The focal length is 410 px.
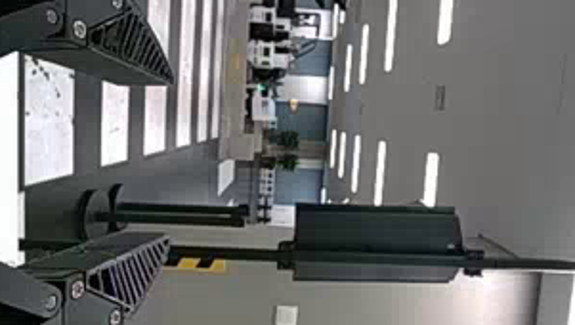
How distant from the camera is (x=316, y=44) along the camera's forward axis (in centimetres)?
1233.2

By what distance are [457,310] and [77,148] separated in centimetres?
237.6

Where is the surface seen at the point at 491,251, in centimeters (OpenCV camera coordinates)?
(145.3, 63.2, 286.1)

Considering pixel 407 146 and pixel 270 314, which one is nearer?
pixel 270 314

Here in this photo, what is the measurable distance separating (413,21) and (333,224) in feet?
15.419

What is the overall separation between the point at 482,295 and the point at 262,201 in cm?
1050.3

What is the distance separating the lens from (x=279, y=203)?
12.957 meters

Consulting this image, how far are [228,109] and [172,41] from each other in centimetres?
328.2

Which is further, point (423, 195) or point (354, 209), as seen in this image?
point (423, 195)

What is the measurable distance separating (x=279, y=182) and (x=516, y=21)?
10.296m

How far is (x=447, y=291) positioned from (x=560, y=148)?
3.537 feet

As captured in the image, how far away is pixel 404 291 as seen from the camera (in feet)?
8.038

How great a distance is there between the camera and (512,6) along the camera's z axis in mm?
2982

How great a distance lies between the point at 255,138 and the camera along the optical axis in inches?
311.60

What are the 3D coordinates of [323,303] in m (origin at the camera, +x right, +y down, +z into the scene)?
(0.219, 0.838, 2.460)

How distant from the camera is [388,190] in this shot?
20.472 ft

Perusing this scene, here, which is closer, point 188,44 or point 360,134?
point 188,44

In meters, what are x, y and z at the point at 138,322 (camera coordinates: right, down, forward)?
(-0.872, 0.939, 2.472)

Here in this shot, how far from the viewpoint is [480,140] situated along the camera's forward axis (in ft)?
11.131

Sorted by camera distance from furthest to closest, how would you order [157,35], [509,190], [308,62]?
[308,62]
[157,35]
[509,190]

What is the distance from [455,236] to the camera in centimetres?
173.4

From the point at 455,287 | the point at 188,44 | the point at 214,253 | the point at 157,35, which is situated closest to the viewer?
the point at 214,253

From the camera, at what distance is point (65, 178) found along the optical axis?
7.132 feet
